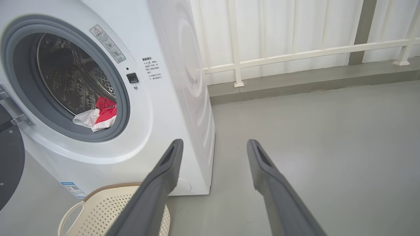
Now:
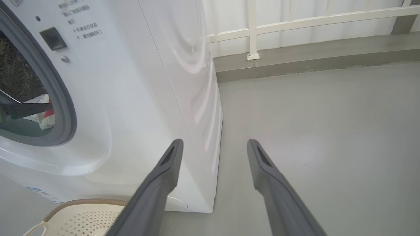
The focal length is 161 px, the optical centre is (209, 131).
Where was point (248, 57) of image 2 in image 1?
[235, 85]
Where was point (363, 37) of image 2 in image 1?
[325, 68]
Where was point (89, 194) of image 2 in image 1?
[116, 183]
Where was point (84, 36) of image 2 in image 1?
[153, 78]
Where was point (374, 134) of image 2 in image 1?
[328, 138]
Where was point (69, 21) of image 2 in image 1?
[148, 72]
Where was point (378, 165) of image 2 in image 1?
[329, 159]
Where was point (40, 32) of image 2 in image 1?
[126, 74]
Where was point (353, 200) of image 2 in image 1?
[310, 182]
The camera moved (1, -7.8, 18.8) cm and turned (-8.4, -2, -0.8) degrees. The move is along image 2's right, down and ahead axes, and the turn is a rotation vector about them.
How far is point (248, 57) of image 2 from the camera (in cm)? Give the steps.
In image 1: (235, 85)
Lens distortion: small
Without the rotation = (235, 85) rotated by (8.4, 2, 0.8) degrees = (243, 58)
Parallax in x = 243 - 248 = -5 px, too small to triangulate
Depth ≈ 104.6 cm
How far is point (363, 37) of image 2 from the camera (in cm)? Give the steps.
In image 1: (325, 68)
Lens distortion: too large to triangulate
Depth ≈ 97.5 cm
